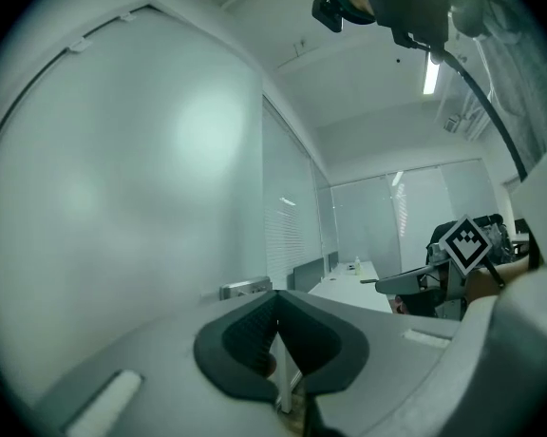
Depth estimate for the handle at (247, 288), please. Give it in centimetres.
approximately 39 cm
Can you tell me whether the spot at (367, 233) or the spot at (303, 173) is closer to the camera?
the spot at (303, 173)
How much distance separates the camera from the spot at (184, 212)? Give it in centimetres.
approximately 41 cm
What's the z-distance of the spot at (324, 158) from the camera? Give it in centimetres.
approximately 270 cm
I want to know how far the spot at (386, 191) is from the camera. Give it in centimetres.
approximately 216 cm
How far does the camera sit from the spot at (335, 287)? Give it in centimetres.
approximately 109 cm
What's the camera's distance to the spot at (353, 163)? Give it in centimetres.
approximately 250 cm
